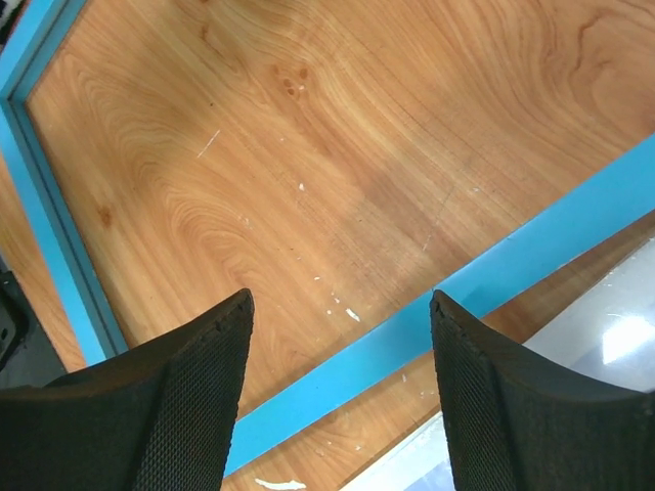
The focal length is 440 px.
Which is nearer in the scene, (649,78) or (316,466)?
(649,78)

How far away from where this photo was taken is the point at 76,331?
29.9 cm

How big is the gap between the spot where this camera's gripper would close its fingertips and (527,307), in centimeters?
8.1

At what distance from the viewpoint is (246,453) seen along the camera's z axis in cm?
23.8

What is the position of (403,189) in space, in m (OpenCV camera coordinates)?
(0.035, -0.026, 0.201)

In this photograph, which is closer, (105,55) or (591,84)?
(591,84)

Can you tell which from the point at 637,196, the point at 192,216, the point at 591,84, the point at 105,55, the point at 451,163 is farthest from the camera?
the point at 105,55

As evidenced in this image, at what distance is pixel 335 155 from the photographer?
219 mm

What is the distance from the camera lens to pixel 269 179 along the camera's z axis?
240 millimetres

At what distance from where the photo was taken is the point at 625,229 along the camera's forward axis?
0.156 m

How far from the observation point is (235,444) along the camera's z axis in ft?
0.791

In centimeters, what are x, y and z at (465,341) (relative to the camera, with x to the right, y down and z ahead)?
(3.1, 2.1, 9.6)

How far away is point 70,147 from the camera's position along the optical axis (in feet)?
1.089

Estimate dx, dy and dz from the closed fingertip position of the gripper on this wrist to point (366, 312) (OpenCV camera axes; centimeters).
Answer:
(1.5, 1.4, 6.3)

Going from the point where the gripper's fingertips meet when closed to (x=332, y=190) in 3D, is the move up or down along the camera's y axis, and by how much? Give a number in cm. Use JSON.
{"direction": "up", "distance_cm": 4.6}

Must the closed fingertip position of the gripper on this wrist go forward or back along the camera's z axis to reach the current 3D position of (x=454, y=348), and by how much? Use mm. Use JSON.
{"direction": "back", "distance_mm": 44}

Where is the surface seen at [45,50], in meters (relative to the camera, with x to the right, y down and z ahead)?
(-0.207, -0.144, 0.336)

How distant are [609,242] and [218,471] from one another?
0.503 feet

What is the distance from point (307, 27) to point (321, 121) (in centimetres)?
5.0

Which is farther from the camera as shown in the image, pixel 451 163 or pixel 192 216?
pixel 192 216

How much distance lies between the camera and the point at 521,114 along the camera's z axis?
174mm

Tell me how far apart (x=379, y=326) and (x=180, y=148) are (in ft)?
0.549

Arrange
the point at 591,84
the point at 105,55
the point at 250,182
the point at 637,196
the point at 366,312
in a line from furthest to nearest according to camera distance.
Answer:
1. the point at 105,55
2. the point at 250,182
3. the point at 366,312
4. the point at 591,84
5. the point at 637,196

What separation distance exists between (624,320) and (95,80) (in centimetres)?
34.6

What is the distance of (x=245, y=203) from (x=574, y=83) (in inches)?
6.70

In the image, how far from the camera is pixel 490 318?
0.182 m

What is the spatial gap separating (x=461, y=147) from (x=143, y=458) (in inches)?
6.37
